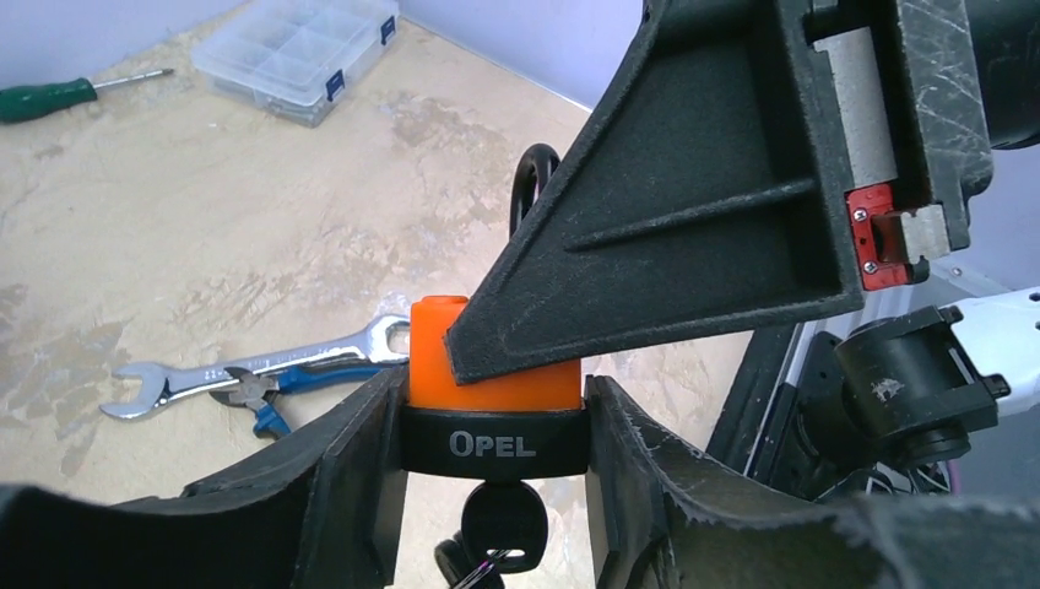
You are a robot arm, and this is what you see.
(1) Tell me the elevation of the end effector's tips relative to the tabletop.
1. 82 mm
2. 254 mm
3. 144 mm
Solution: 2.
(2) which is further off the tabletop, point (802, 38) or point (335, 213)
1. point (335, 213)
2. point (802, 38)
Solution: 2.
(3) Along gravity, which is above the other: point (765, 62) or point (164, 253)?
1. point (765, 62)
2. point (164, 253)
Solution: 1.
